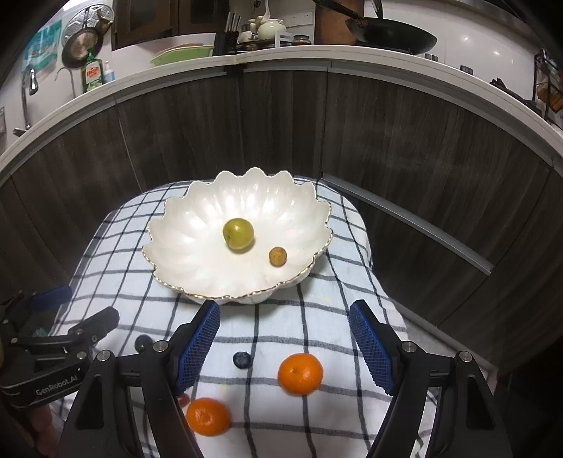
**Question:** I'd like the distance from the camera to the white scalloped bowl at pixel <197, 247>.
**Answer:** Close to 34 cm.

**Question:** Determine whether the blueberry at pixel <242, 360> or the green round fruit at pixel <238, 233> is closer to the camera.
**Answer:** Pretty sure it's the blueberry.

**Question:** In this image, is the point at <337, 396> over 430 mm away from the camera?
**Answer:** no

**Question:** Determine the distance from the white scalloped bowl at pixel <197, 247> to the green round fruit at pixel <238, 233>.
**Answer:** The distance is about 9 cm.

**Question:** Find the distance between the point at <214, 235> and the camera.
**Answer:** Its depth is about 36 cm.

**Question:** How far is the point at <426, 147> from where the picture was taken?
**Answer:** 38 cm.

